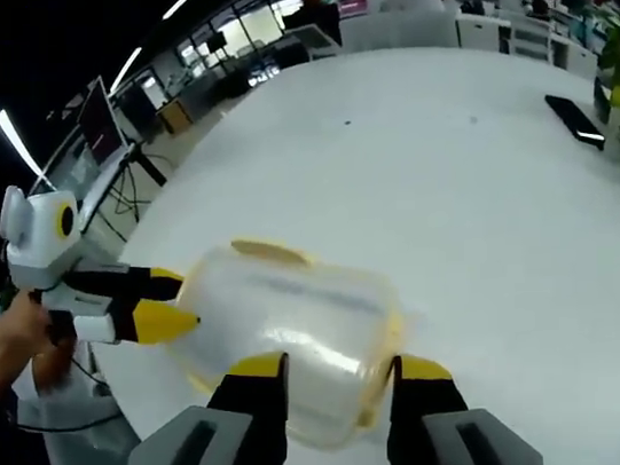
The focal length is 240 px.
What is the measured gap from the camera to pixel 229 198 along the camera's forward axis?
1.215 feet

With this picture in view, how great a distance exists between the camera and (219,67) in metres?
3.96

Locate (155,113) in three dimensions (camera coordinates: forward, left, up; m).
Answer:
(4.074, 3.450, 2.645)

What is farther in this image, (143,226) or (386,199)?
(143,226)

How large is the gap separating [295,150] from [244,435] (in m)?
0.38

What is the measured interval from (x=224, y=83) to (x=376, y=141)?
208.22 inches

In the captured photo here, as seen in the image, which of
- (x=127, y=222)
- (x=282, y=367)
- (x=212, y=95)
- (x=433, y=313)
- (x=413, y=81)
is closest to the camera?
(x=282, y=367)

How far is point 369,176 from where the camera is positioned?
281 millimetres

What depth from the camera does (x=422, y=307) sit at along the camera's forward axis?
6.82 inches

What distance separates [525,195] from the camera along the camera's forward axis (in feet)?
0.60

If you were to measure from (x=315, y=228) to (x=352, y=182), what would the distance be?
75 millimetres

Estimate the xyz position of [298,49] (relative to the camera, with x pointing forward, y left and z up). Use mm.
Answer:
(3277, 281, 3127)

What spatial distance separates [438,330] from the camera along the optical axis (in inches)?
6.18

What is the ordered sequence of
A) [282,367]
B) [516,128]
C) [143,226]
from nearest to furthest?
1. [282,367]
2. [516,128]
3. [143,226]

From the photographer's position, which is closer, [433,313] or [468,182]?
[433,313]

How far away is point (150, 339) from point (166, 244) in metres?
0.31

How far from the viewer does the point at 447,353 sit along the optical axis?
144 millimetres

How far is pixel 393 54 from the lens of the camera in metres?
0.59

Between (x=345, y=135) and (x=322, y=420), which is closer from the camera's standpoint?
(x=322, y=420)

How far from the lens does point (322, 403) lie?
0.440 feet

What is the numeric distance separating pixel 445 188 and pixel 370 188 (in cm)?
8.5

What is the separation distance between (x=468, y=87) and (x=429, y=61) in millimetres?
225

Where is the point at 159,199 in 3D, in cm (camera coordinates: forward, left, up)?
(52.6, 38.0, 8.8)
